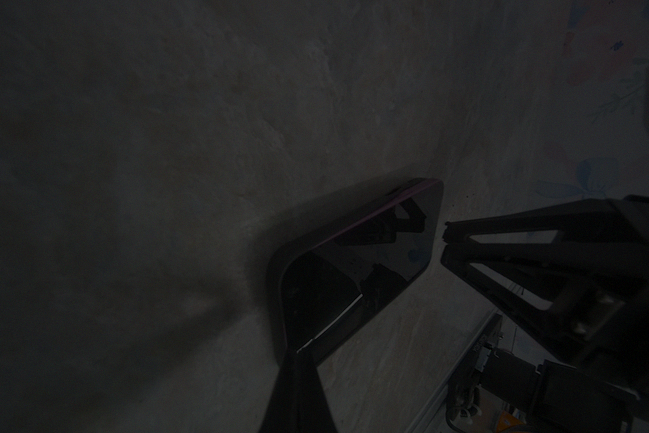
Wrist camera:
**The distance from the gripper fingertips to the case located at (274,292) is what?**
2.7 cm

